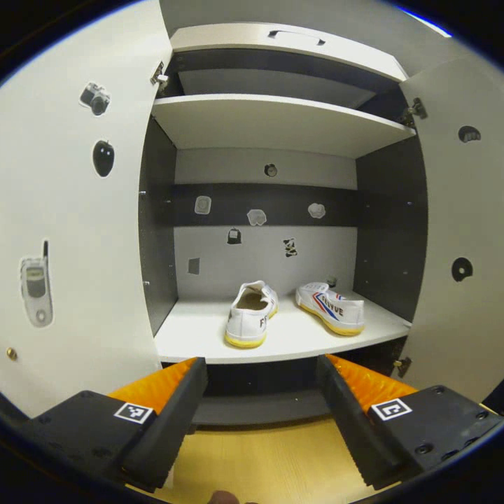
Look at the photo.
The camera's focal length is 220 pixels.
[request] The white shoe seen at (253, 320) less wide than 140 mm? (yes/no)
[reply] Yes.
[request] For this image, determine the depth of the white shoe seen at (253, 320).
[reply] It's 322 mm away.
